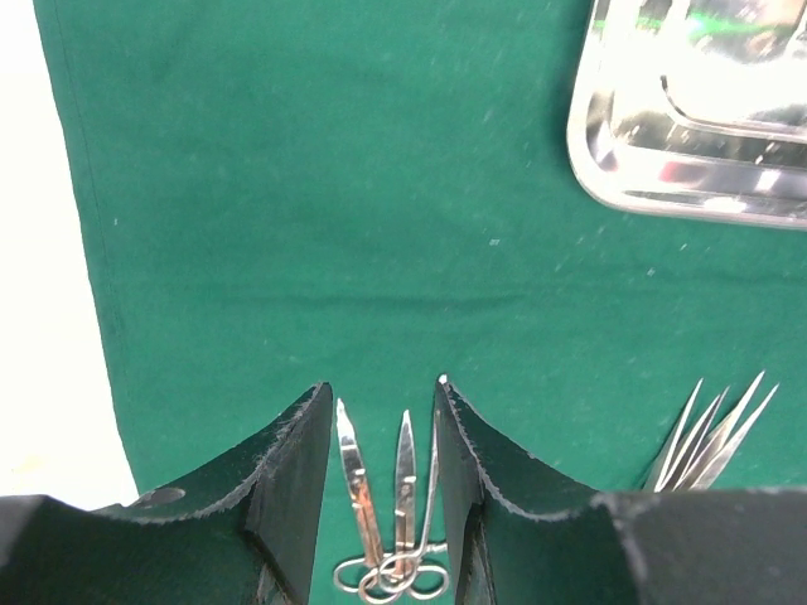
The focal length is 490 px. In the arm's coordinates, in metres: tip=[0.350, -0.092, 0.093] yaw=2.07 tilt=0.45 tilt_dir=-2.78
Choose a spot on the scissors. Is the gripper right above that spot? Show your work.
Scissors: pixel (391, 574)
Spot straight below the gripper: (379, 294)
Error right in the image ≈ 0.005 m
Error up in the image ≈ -0.179 m
Image right, in the arm's axes = (cos(yaw), sin(yaw)) = (cos(2.07), sin(2.07)) = (-0.479, 0.878)
Image up, in the arm's axes = (-sin(yaw), cos(yaw)) = (-0.878, -0.479)
Move = error right × image right + error up × image up = 0.005 × (-0.479, 0.878) + (-0.179) × (-0.878, -0.479) = (0.155, 0.090) m
Target = tip + move = (0.350, -0.092) + (0.155, 0.090) = (0.505, -0.002) m
Distance to move = √(0.155² + 0.090²) = 0.179 m
Lined up (within 0.02 m)? 0.179 ≥ 0.02, so no
